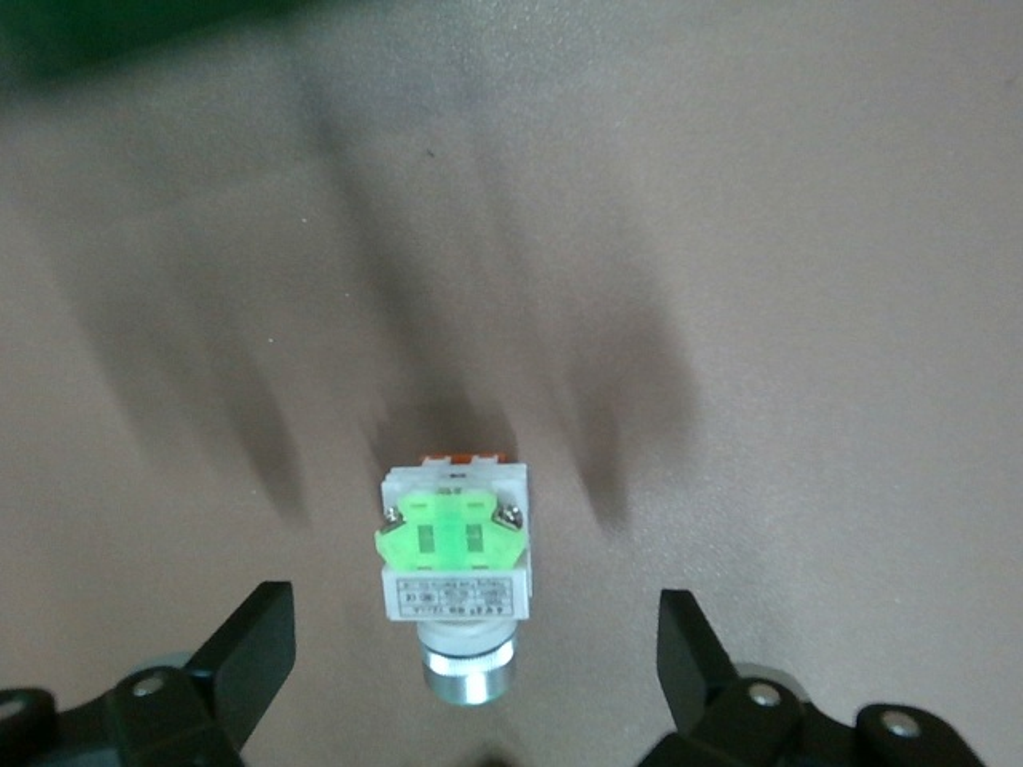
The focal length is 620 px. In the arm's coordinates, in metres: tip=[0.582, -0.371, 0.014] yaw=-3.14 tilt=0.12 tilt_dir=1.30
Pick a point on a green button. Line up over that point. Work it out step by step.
Green button: at (453, 561)
Where the gripper would land: (477, 624)
Offset right in the picture ≈ -0.005 m
Offset up in the picture ≈ 0.021 m
Picture right, in the arm's axes = (cos(yaw), sin(yaw)) = (cos(-3.14), sin(-3.14)) = (-1.000, -0.002)
Picture up, in the arm's axes = (-sin(yaw), cos(yaw)) = (0.002, -1.000)
Move = offset right × picture right + offset up × picture up = -0.005 × (-1.000, -0.002) + 0.021 × (0.002, -1.000) = (0.005, -0.021) m
Target = tip + move = (0.582, -0.371) + (0.005, -0.021) = (0.587, -0.392) m
Distance to move = √(0.005² + (-0.021)²) = 0.022 m
Lined up before the move (within 0.02 m)? 0.022 ≥ 0.02, so no
